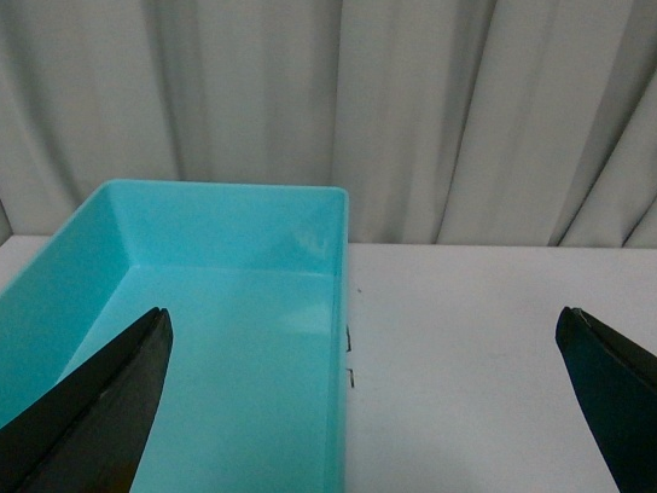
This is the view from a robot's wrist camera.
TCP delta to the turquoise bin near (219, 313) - left 9.8cm; down 24.5cm; forward 27.0cm
